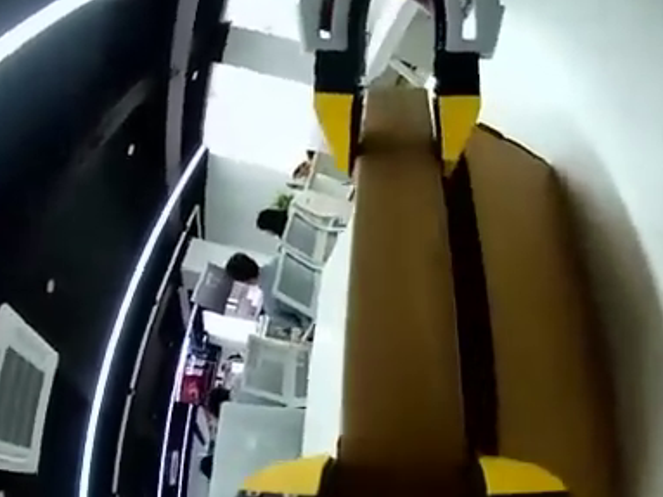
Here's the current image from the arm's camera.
point-to-point distance the spot at pixel column 213, row 288–the spot at pixel column 634, row 406 (m) = 3.8
more remote of the spot at pixel column 407, row 49 and the spot at pixel column 213, row 288 = spot at pixel column 213, row 288
depth offset the spot at pixel column 276, row 267 relative to the spot at pixel column 634, row 406 (m) = 2.5
the spot at pixel column 317, row 165 depth value (m) = 4.9
the spot at pixel column 186, row 175 to the spot at pixel column 276, row 267 dist (m) = 3.7
